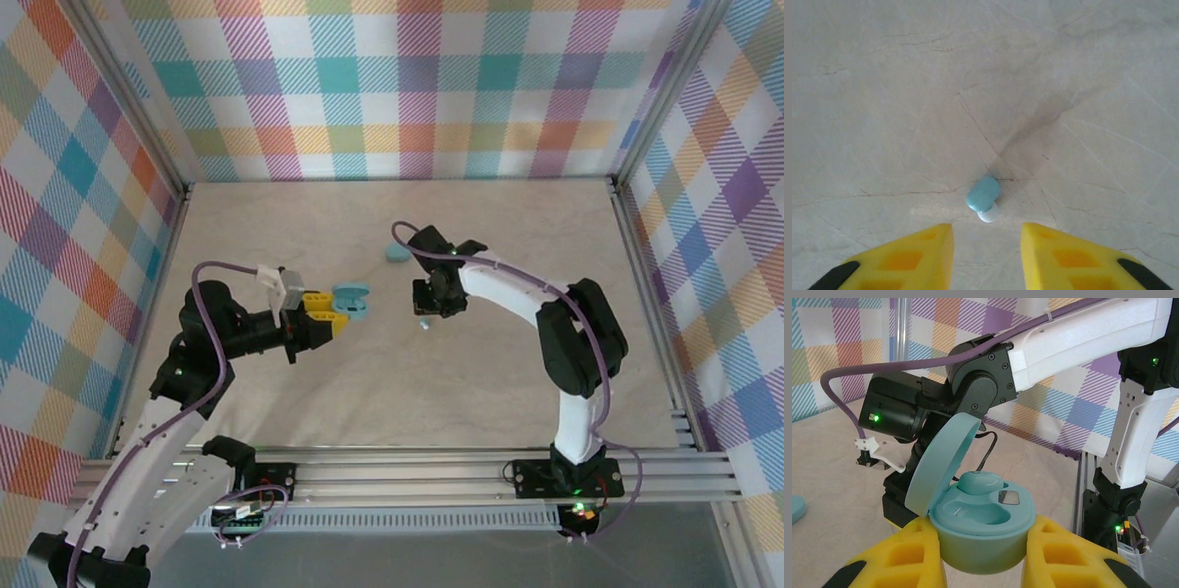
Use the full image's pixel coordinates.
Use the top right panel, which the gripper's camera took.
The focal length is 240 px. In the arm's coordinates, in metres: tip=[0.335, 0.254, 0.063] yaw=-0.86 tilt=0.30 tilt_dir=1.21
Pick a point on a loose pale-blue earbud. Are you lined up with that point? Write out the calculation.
Loose pale-blue earbud: pixel (983, 198)
Going straight down, the gripper lands at: (997, 191)
Offset right in the image ≈ -0.008 m
Offset up in the image ≈ -0.003 m
Image right, in the arm's axes = (cos(yaw), sin(yaw)) = (cos(-0.86), sin(-0.86)) = (0.652, -0.758)
Image up, in the arm's axes = (-sin(yaw), cos(yaw)) = (0.758, 0.652)
Move = offset right × image right + offset up × image up = -0.008 × (0.652, -0.758) + (-0.003) × (0.758, 0.652) = (-0.007, 0.004) m
Goal = tip + move = (0.335, 0.254) + (-0.007, 0.004) = (0.328, 0.258) m
Distance to move = √((-0.007)² + 0.004²) = 0.008 m
Lined up (within 0.02 m)? 0.008 < 0.02, so yes
